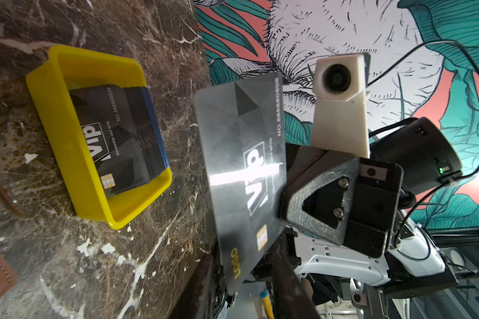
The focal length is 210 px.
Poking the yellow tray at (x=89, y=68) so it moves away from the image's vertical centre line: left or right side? right
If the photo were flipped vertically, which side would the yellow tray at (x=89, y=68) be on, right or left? left
